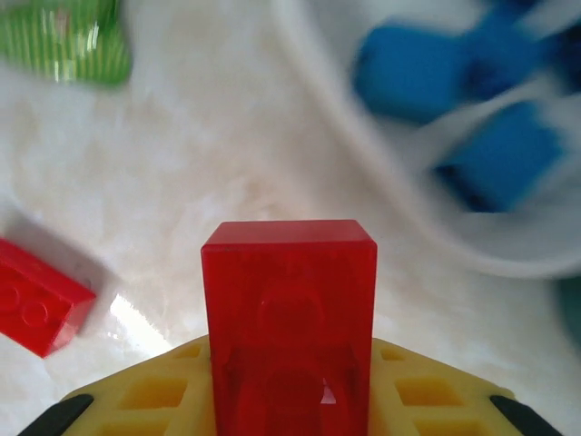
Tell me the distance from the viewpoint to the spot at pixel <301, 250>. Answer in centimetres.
The spot at pixel <301, 250> sits about 6.2 cm away.
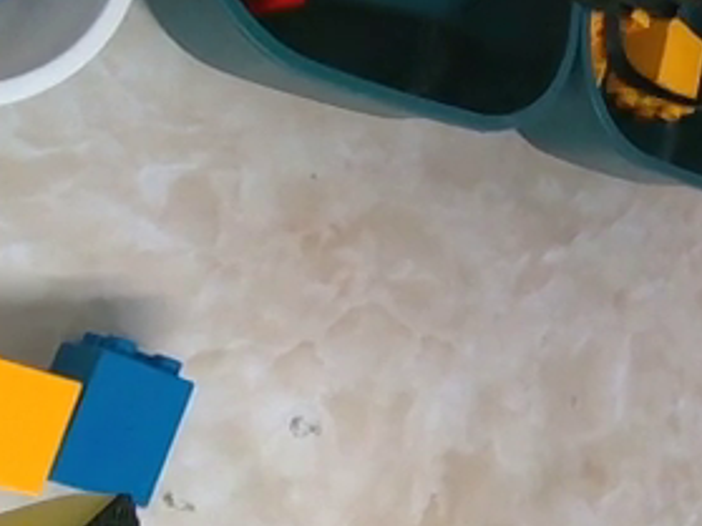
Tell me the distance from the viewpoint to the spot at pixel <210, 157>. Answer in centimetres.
The spot at pixel <210, 157> sits about 34.8 cm away.
